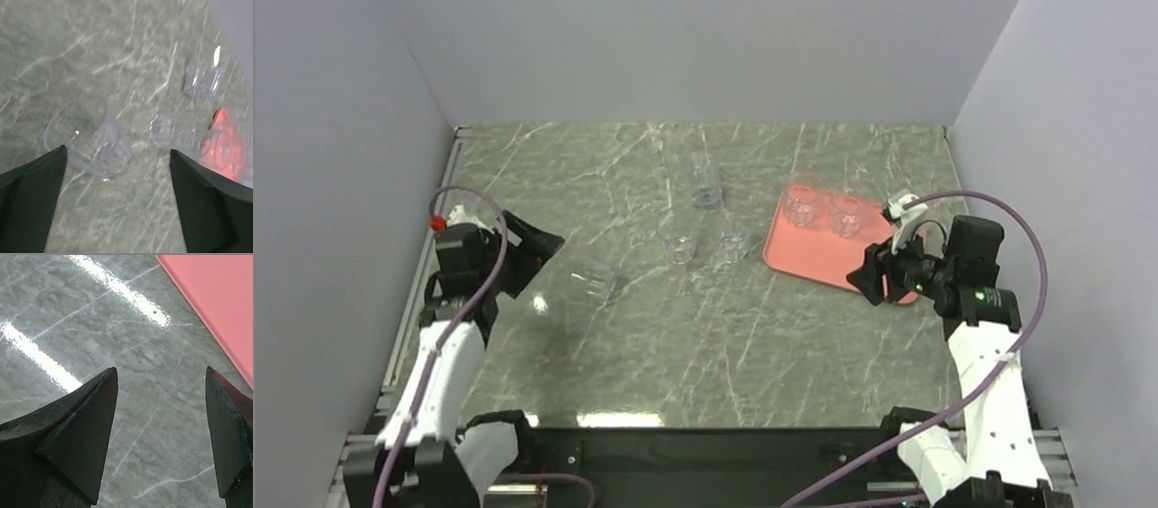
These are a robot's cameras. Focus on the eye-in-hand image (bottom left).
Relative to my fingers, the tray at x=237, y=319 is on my right.
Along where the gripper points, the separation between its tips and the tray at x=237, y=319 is 14.4 centimetres.
